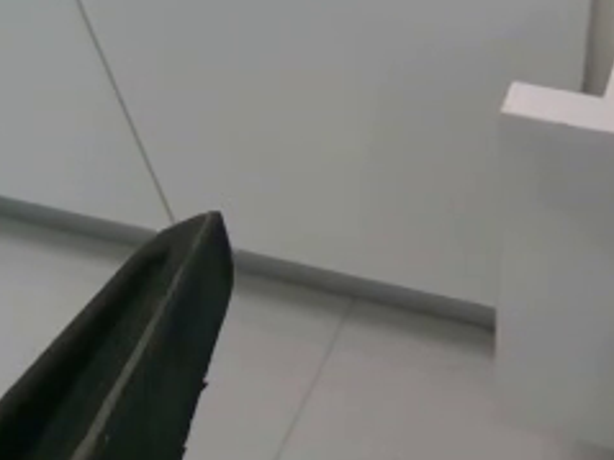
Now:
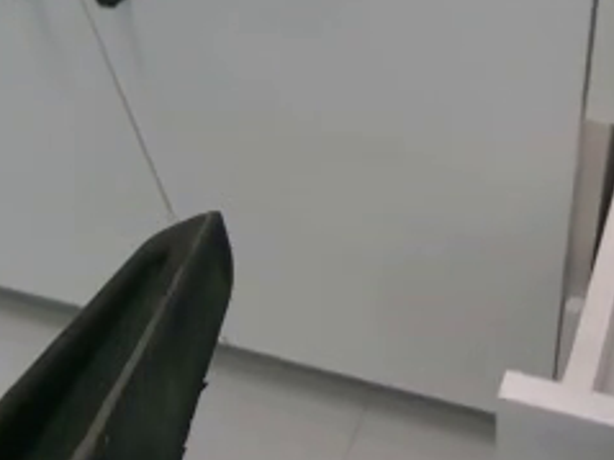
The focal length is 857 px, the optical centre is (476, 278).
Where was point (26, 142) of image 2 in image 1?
out of view
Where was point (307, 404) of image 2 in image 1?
[276, 314]
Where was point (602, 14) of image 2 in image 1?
out of view
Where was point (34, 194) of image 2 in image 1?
out of view
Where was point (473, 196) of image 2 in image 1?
out of view
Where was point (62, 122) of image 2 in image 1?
out of view
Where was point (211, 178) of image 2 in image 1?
out of view
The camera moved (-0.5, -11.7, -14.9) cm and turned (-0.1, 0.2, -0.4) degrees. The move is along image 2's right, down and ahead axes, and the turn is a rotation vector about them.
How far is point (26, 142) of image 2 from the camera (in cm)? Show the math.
Match in image 1: out of view, so can't triangulate
Estimated depth ~ 76.3 cm
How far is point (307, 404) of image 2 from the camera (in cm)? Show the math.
Match in image 1: (276, 314)
Lens distortion: small
Corrected for the turn = (276, 314) rotated by (0.1, -0.2, 0.4) degrees = (273, 311)
Shift in y = 311 - 404 = -93 px
Pixels from centre = 311 - 278 = 33 px
Depth = (focal length * move down - pixels from centre * move ahead) / shift = (857 * (-11.7) - 33 * (-14.9)) / (-93) = (-10026.9 - (-491.7)) / (-93) = -9535.2 / (-93) = 102.5 cm
